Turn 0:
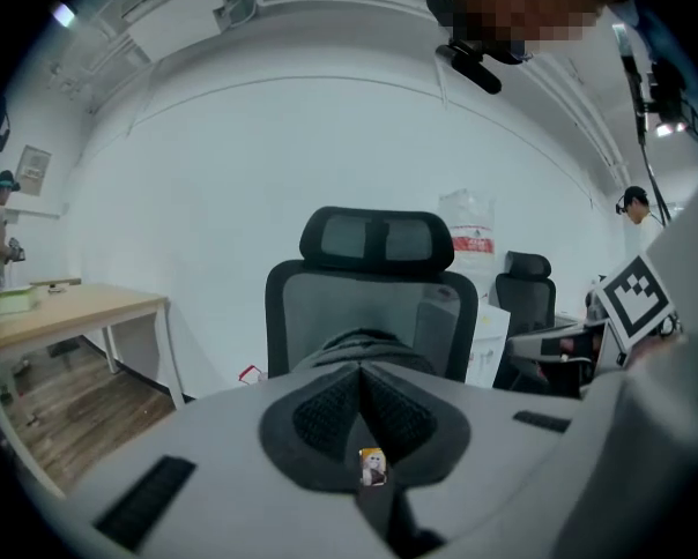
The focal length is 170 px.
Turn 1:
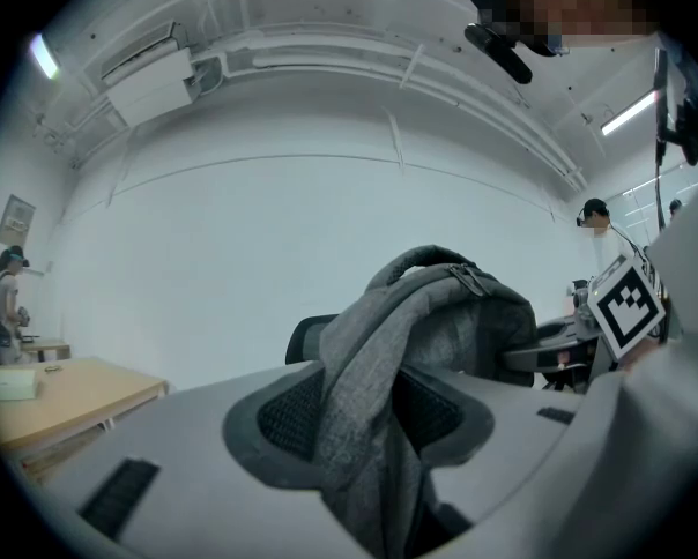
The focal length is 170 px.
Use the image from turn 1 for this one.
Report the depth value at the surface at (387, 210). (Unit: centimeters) Approx. 81.3 centimetres
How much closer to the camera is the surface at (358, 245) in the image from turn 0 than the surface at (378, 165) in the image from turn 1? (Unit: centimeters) 52.0 centimetres
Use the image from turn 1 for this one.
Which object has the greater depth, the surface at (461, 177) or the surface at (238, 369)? The surface at (461, 177)
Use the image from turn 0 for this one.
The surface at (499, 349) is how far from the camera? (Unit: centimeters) Approx. 46.9 centimetres
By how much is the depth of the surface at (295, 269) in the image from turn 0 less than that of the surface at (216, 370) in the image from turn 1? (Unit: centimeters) 21.5 centimetres
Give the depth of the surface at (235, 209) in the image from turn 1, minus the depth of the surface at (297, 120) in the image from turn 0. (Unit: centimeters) 12.1 centimetres
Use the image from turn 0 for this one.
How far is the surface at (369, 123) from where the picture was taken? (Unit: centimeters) Approx. 59.6 centimetres
